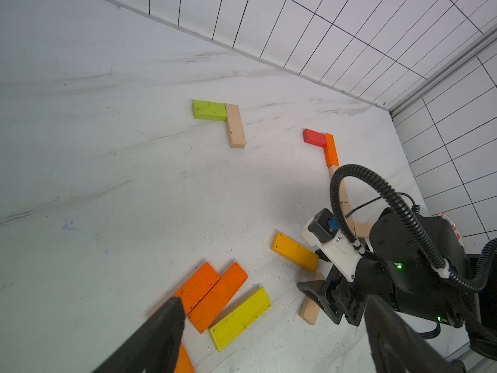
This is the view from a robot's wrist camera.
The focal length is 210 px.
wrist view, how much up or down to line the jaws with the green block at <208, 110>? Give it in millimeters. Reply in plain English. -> On the wrist cam picture, the green block at <208, 110> is away from where the fingers aim, vertically, by 31 mm up.
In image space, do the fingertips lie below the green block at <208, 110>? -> Yes.
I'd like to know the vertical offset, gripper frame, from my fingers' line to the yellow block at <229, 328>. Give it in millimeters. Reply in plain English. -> To bring the jaws onto the yellow block at <229, 328> vertically in the wrist view, the gripper should travel 196 mm down.
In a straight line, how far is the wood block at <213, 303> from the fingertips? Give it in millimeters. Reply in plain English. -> Distance from the fingertips to the wood block at <213, 303>: 223 mm.
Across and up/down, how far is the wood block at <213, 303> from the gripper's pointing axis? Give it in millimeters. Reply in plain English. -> The sideways and vertical offset from the gripper's axis to the wood block at <213, 303> is 76 mm to the left and 170 mm down.
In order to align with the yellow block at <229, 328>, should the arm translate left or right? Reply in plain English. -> For alignment with the yellow block at <229, 328>, the direction of travel is left.
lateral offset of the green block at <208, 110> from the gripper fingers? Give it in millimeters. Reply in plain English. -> The side offset from the fingertips to the green block at <208, 110> works out to 113 mm to the left.
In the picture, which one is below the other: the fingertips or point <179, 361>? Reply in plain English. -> In the picture, point <179, 361> is below the fingertips.
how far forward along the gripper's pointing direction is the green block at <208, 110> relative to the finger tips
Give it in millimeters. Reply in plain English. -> The remaining forward travel before the fingers are even with the green block at <208, 110> is 345 mm.
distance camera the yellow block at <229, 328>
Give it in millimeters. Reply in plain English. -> The yellow block at <229, 328> sits 281 mm from the camera.
